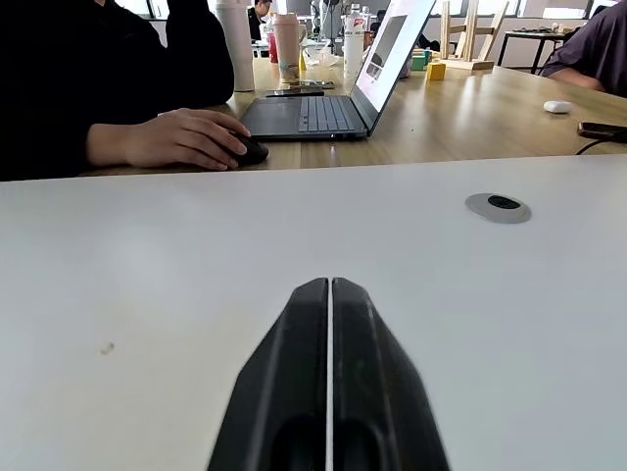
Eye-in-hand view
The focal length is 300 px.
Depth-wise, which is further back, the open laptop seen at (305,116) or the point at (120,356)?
The open laptop seen at (305,116).
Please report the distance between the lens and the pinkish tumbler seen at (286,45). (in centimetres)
79.0 cm.
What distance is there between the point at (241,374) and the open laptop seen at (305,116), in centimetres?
55.9 cm.
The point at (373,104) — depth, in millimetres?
476 mm.
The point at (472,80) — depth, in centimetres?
82.6 cm.
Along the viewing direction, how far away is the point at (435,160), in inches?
15.5 in.
